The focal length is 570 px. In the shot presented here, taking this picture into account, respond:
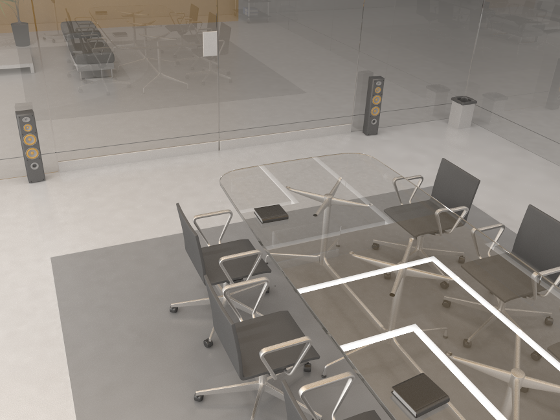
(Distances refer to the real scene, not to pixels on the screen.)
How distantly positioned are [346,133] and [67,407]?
476 cm

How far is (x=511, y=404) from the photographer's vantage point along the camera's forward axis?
2453 mm

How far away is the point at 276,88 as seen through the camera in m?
6.39

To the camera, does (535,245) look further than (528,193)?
No

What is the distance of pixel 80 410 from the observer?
3219mm

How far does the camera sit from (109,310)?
3966 millimetres

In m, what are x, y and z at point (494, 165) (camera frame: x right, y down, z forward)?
(2.37, -0.50, 6.38)

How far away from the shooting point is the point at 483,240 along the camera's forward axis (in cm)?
360

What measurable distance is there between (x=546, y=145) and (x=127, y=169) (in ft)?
15.3

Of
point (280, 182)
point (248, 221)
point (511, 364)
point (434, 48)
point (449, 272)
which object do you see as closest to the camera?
point (511, 364)

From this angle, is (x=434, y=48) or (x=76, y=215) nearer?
(x=76, y=215)

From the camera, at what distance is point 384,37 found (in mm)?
6664

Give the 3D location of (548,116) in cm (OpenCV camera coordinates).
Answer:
(300, -105, 645)

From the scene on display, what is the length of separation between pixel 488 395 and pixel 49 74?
15.3 ft

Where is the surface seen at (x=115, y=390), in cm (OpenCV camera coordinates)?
(-96, 105, 336)

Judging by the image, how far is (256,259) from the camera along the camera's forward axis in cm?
358

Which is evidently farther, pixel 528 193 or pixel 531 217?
pixel 528 193

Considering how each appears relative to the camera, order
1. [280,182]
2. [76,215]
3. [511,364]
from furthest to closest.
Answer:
1. [76,215]
2. [280,182]
3. [511,364]

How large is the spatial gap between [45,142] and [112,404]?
10.7ft

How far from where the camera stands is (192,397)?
131 inches

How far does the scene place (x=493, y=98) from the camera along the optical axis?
714 cm

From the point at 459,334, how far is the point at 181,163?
3.97 meters

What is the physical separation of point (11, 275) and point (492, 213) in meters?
4.18
